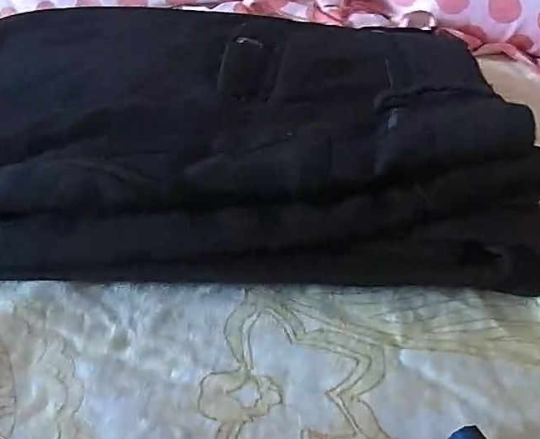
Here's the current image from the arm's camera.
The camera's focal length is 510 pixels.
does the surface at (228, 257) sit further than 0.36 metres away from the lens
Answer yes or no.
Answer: no
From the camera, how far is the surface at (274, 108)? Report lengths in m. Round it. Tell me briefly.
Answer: About 0.20 metres from the camera.
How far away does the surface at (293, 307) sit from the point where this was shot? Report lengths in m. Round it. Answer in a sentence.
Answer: It's about 0.15 metres away.
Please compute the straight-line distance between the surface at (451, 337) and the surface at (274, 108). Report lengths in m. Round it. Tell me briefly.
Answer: Close to 0.11 metres.
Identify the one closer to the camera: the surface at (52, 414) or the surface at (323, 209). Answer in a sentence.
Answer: It looks like the surface at (52, 414) is nearer.
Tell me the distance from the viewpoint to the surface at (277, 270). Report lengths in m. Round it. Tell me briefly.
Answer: 0.15 metres.
